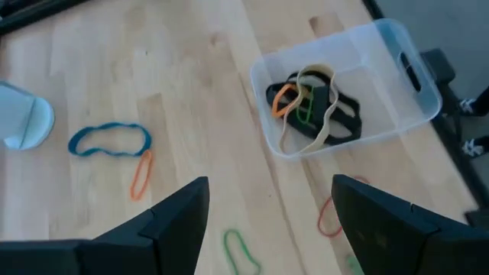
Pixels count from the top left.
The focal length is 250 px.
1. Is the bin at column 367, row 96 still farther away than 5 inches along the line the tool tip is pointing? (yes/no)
yes
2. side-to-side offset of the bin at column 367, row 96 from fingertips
right by 17.0 centimetres
